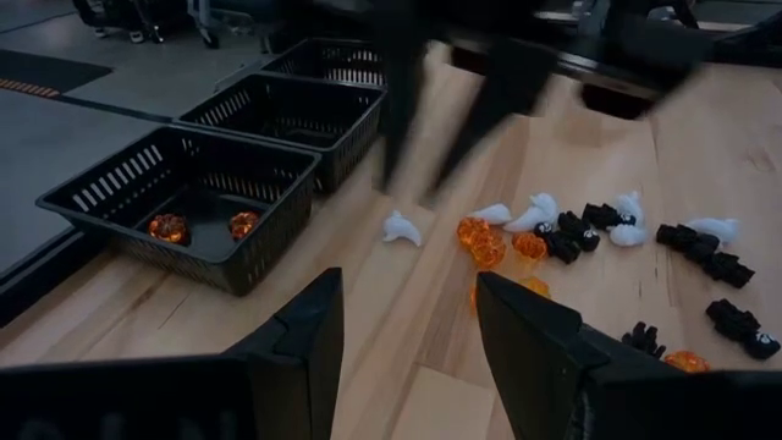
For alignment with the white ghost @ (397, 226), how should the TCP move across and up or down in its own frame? left by 0.8 centimetres, then down by 4.4 centimetres
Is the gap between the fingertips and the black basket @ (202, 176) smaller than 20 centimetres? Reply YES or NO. NO
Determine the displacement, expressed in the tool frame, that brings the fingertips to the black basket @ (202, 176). left by 17.5 centimetres, then down by 2.2 centimetres, then forward by 23.3 centimetres
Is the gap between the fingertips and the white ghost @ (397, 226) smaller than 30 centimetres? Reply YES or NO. YES
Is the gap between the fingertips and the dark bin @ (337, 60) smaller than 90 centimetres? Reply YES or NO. YES
